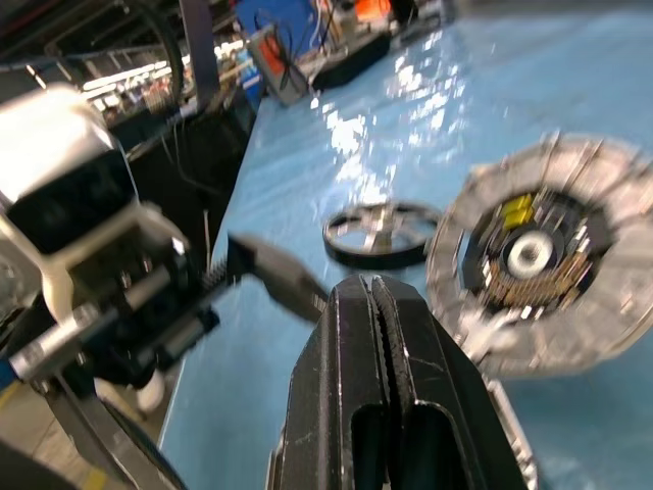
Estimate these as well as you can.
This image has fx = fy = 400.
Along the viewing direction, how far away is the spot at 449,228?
Approximately 18.1 cm.

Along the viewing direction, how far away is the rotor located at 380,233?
Approximately 27.2 cm.

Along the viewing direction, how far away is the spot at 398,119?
Approximately 53.1 cm.

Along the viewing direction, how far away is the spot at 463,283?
Approximately 16.7 cm.

